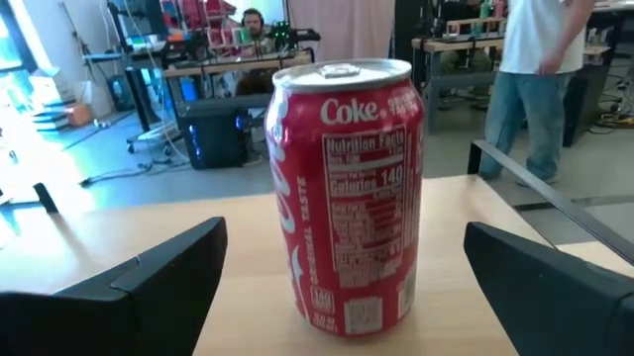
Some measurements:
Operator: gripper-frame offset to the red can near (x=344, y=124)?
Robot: Left 4 millimetres, up 35 millimetres, forward 9 millimetres.
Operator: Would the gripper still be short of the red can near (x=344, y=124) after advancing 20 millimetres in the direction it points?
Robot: No.
